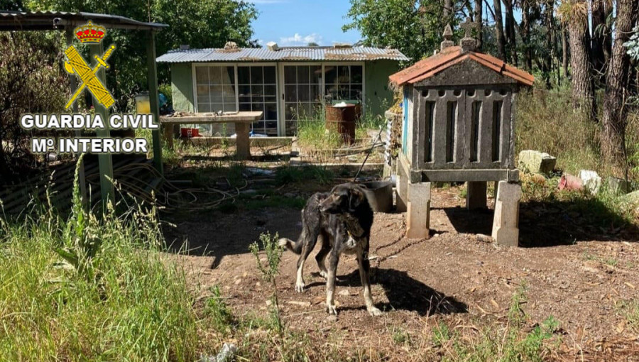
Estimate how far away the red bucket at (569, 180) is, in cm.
827.3
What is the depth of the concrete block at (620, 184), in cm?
791.0
